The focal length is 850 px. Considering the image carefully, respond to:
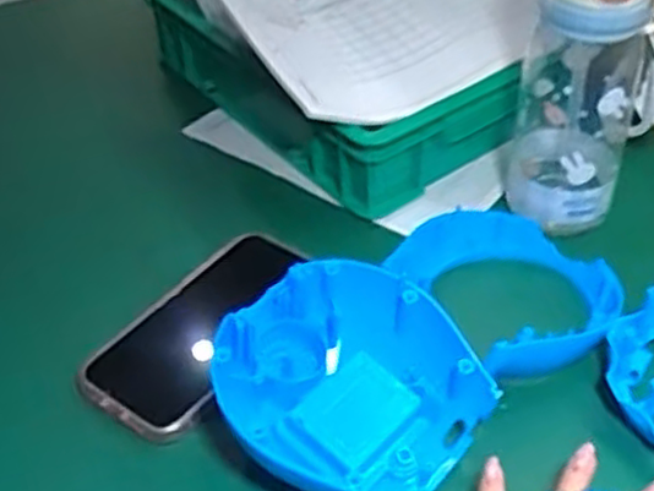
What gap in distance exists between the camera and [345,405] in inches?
18.79

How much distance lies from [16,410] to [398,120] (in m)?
0.624

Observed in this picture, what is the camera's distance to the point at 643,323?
0.515m

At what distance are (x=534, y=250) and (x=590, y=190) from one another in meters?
0.059

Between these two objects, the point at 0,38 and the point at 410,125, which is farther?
the point at 0,38

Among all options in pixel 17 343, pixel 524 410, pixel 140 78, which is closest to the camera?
pixel 524 410

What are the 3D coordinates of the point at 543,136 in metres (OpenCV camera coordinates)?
(0.163, -0.082, 0.634)

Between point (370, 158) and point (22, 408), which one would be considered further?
point (22, 408)

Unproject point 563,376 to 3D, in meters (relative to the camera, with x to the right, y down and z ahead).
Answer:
(0.145, 0.080, 0.521)

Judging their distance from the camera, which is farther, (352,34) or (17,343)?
(17,343)

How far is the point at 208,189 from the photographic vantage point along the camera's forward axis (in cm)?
78.7

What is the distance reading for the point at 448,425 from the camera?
477mm

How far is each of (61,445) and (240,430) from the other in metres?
0.625

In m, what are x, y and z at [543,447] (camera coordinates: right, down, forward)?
(0.126, 0.118, 0.500)

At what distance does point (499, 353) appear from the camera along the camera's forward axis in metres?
0.470

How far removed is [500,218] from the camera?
0.600 metres

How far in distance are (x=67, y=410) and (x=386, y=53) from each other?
22.50 inches

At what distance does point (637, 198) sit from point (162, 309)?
36.6 cm

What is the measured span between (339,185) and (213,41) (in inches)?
7.00

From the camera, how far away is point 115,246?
905 mm

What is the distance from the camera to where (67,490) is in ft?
3.299

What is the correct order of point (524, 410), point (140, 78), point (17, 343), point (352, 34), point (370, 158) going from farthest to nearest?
point (17, 343), point (140, 78), point (352, 34), point (370, 158), point (524, 410)

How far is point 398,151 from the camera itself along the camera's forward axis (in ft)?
2.009
